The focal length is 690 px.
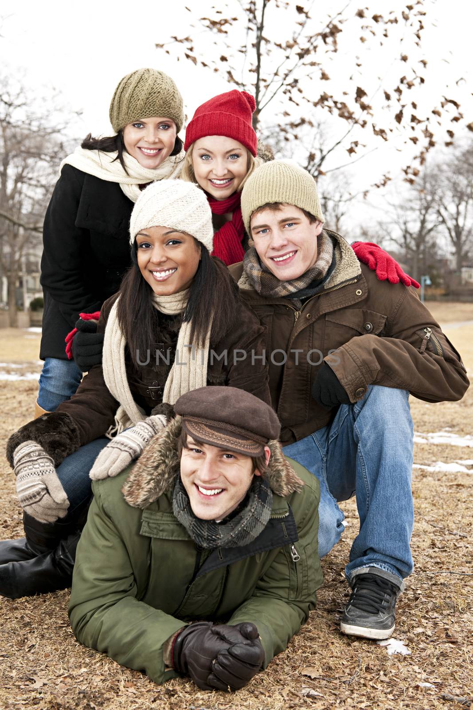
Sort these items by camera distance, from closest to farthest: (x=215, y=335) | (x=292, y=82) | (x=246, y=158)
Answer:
(x=215, y=335)
(x=246, y=158)
(x=292, y=82)

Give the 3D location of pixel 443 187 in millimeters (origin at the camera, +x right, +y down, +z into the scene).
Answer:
(16079, -12998, 53844)

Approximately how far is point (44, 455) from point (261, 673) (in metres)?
1.17

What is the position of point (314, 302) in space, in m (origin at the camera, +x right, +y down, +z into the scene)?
(0.36, -0.24, 3.21)

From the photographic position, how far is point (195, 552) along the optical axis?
2.51 meters

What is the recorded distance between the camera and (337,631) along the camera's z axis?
277 centimetres

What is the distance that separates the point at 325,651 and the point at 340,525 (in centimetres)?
82

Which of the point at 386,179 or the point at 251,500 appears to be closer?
the point at 251,500

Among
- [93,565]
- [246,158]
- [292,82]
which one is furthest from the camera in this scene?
[292,82]

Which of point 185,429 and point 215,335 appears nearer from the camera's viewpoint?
point 185,429

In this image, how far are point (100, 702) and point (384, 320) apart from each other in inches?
77.8

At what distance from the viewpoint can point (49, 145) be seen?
21719mm

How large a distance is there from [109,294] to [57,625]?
6.03ft

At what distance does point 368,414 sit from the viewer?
2.96 m

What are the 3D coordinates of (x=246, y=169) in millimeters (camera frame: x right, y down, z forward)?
(53, -962, 3594)

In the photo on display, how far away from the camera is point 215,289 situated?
298cm

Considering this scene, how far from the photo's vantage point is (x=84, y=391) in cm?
316

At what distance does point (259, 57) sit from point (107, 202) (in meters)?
3.61

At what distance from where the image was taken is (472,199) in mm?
54750

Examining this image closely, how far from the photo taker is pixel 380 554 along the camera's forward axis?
2.81 meters

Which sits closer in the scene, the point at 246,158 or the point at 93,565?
the point at 93,565

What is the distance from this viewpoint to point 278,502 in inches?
101

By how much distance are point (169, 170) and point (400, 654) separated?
8.43 feet
